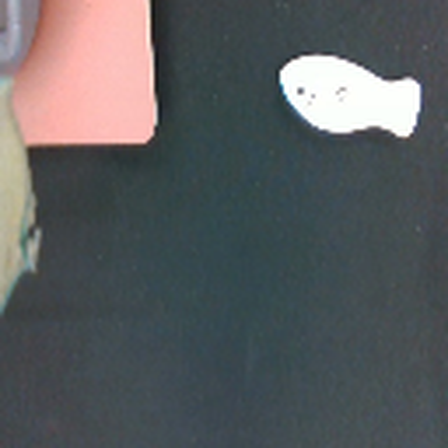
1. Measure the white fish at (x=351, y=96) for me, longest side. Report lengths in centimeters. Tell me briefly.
9.1 centimeters or so.
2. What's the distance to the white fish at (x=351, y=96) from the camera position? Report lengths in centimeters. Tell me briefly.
Maybe 28.6 centimeters.
